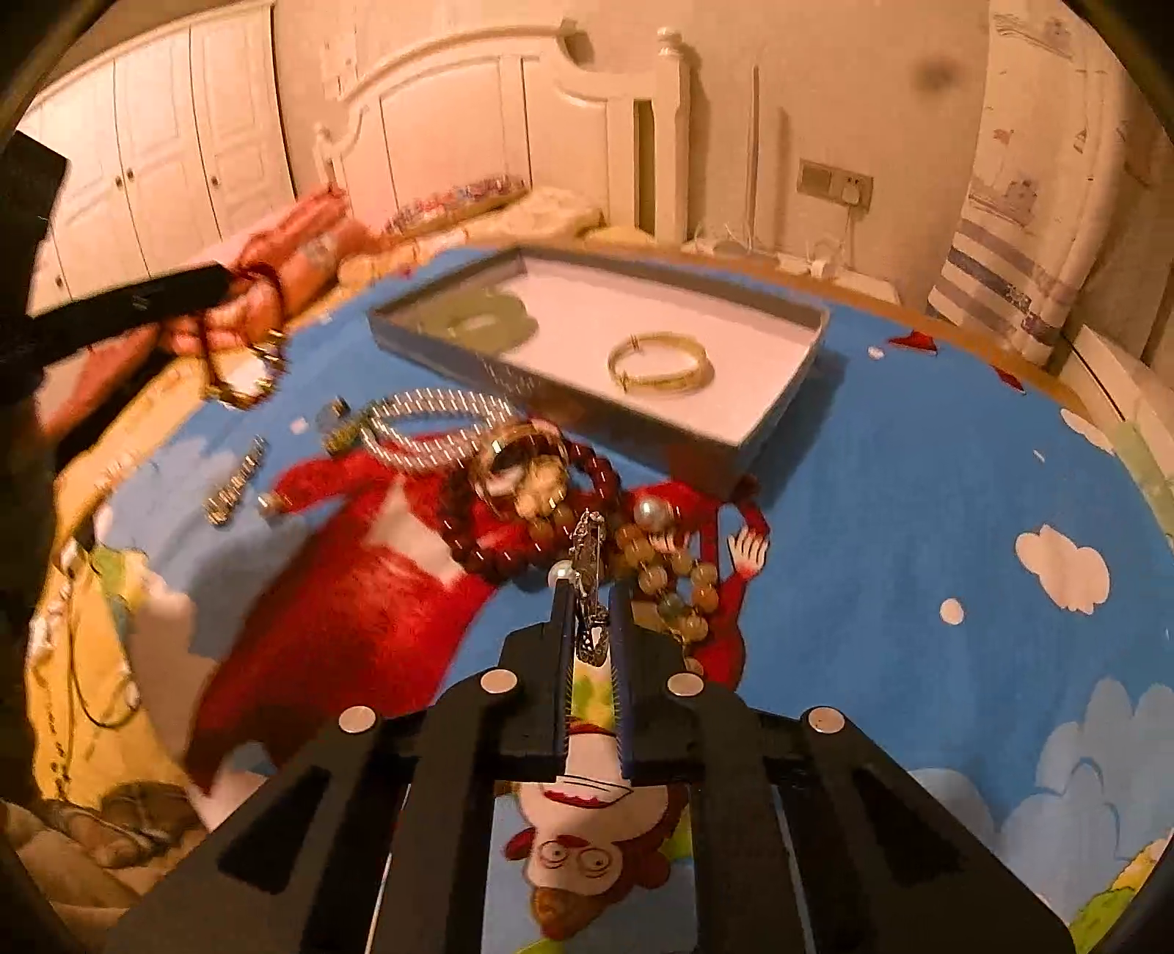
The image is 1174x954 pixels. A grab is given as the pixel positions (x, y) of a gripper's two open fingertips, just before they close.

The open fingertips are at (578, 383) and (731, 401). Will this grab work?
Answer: No

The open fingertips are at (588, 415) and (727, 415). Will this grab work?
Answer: No

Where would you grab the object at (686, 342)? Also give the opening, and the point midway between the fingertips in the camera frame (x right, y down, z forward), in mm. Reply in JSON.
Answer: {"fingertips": [[591, 363], [723, 369]], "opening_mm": 80, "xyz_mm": [40, -71, 262]}

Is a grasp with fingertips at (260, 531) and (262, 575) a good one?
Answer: No

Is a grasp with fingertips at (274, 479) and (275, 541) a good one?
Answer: Yes

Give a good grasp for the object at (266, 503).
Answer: [[272, 490], [273, 528]]

